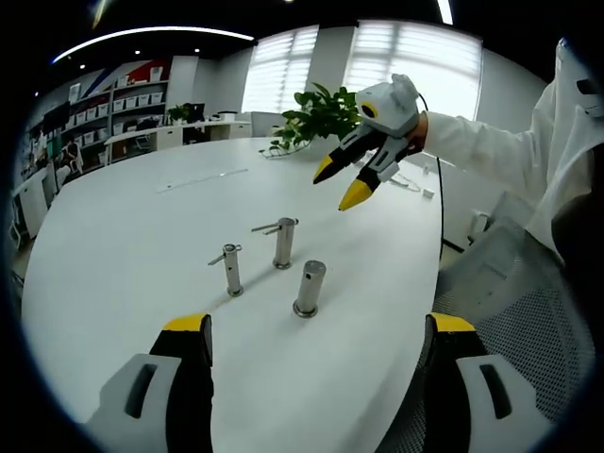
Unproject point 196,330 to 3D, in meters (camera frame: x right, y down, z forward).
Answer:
(-0.058, 0.049, 0.077)

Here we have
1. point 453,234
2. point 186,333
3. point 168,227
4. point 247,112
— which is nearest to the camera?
point 186,333

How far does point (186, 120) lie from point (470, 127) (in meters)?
3.828

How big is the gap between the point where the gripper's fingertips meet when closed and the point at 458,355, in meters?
0.083

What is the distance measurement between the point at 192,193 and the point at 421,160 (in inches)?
93.01

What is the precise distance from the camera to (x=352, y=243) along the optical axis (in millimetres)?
336

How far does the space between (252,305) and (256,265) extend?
0.209ft

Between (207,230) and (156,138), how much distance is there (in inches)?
111.32

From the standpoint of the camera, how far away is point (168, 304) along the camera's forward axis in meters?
0.166

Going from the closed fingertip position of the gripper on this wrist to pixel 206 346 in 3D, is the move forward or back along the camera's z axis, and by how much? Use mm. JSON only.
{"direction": "back", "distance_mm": 39}

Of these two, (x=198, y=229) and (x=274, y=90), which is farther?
(x=274, y=90)

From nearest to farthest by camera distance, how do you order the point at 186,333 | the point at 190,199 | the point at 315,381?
the point at 186,333 < the point at 315,381 < the point at 190,199

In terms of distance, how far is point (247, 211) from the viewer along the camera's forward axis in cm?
36.3

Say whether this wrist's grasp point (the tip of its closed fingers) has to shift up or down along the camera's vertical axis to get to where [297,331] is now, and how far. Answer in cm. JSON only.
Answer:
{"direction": "down", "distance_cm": 4.3}

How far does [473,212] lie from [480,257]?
7.459 ft

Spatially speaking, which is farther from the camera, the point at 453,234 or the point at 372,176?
the point at 453,234

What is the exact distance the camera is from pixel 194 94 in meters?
3.641

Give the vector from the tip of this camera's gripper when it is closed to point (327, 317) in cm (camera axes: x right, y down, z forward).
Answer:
(1.1, 3.6, 8.8)

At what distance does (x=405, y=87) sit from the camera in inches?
6.85

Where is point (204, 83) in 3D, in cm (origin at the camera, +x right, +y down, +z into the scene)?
(-295.9, -395.7, 366.6)

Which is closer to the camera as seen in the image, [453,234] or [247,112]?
[453,234]

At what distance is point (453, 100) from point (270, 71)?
317.8cm

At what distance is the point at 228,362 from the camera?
137mm

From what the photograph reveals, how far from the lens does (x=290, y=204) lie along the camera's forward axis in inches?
16.57

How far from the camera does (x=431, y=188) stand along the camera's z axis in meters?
0.925

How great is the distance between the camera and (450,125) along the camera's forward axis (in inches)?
8.44

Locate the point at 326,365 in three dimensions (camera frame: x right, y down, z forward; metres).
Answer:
(0.011, 0.125, 0.155)
